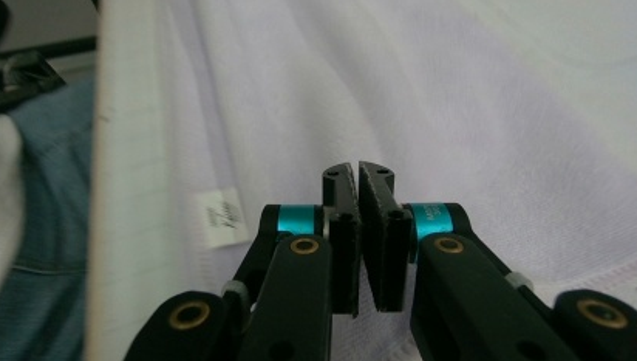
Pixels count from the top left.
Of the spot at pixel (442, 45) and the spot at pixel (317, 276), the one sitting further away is the spot at pixel (442, 45).
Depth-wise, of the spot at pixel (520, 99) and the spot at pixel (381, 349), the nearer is the spot at pixel (381, 349).
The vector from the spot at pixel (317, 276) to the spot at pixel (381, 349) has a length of 3.0 in.
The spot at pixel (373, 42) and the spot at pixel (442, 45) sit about 1.8 in from each other.
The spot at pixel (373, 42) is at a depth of 8.7 in.
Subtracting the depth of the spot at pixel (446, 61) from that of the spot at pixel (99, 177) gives -1.7 in.
